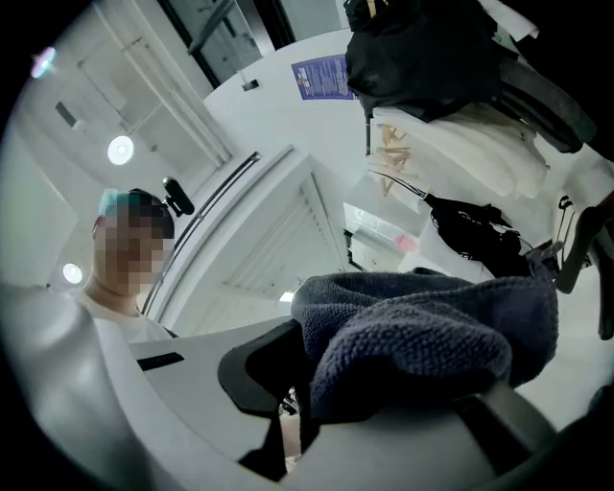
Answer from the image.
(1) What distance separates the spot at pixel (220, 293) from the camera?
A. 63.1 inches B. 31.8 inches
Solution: A. 63.1 inches
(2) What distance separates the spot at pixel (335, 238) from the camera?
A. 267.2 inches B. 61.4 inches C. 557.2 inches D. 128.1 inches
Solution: D. 128.1 inches
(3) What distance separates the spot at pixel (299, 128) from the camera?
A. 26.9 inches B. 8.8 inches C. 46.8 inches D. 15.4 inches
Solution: C. 46.8 inches
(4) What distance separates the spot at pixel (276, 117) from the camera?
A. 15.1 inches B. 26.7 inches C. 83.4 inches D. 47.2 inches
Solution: D. 47.2 inches
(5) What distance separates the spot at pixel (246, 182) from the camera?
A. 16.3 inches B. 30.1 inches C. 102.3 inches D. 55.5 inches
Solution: D. 55.5 inches
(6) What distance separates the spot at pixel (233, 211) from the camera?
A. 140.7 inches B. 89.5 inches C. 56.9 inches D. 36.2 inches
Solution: C. 56.9 inches
